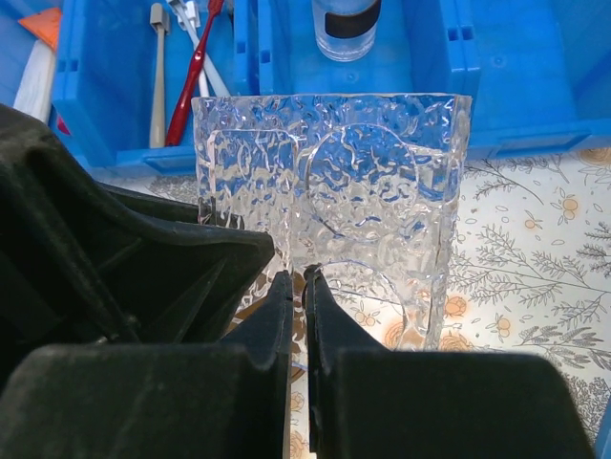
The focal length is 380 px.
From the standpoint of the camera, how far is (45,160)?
0.069 m

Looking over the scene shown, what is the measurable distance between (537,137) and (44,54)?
1.691 feet

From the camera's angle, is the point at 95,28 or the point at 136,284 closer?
the point at 136,284

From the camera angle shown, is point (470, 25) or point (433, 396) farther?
point (470, 25)

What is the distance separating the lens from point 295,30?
0.414m

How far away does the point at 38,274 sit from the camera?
0.080 metres

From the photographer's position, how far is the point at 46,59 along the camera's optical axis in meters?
0.418

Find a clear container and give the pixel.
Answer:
(383, 192)

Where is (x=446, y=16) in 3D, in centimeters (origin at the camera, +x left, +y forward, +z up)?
(-10.5, 27.8, 16.2)

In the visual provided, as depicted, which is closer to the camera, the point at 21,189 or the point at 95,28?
the point at 21,189

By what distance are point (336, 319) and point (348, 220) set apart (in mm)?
48

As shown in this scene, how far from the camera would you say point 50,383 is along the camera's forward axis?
0.107 ft

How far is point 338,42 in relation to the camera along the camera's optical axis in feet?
1.222

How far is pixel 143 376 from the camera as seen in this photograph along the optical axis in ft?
0.109

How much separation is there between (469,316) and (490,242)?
0.239 feet

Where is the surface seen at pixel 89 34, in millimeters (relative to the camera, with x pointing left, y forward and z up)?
(187, 320, 171)

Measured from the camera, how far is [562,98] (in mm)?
368

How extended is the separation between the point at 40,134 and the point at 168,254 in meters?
0.055
